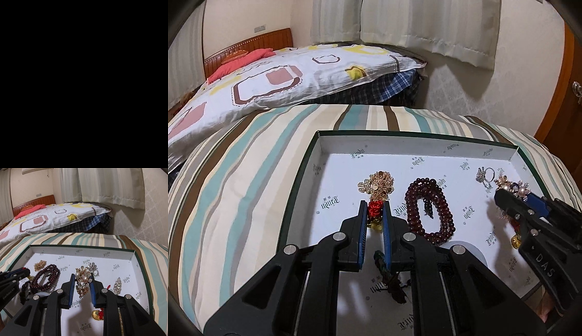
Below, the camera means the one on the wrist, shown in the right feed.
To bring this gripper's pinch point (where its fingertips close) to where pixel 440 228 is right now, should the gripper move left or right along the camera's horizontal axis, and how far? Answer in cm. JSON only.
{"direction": "right", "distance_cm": 6.1}

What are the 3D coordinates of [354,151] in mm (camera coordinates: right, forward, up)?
(-27, 200, 19)

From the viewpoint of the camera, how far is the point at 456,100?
2.452 ft

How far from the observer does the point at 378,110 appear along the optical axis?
0.308 metres

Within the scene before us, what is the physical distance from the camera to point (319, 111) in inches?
11.83

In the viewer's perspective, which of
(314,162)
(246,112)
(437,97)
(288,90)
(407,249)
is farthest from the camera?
(437,97)

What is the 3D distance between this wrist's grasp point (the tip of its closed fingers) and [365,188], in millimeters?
39

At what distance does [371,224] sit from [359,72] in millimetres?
589

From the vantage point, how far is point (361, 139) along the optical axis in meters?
0.188

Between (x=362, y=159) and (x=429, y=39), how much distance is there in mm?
801

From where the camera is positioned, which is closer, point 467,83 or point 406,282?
point 406,282

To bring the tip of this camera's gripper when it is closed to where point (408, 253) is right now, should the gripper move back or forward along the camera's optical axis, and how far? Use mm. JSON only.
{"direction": "back", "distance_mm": 63}

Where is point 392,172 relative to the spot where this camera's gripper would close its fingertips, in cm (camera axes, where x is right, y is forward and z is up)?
(1.9, 5.4, 2.8)

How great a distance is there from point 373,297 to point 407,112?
0.312 meters

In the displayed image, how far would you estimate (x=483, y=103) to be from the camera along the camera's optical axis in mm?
641

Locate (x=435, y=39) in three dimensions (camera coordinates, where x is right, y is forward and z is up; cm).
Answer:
(30.8, 57.5, 65.4)

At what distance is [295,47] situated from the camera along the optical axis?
1.626 m

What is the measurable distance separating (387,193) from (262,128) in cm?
25.9

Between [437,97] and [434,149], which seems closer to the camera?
[434,149]

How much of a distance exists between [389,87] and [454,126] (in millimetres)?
517

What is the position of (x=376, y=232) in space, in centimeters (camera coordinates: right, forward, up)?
(0.1, 13.5, -5.9)

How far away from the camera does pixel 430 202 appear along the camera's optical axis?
0.153 metres

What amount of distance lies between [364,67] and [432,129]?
48.7 cm

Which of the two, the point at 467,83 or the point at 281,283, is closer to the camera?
the point at 281,283

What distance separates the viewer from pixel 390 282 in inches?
3.78

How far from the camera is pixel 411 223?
122 mm

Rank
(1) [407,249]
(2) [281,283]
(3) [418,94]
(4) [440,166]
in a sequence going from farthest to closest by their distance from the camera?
(3) [418,94] > (4) [440,166] > (1) [407,249] > (2) [281,283]
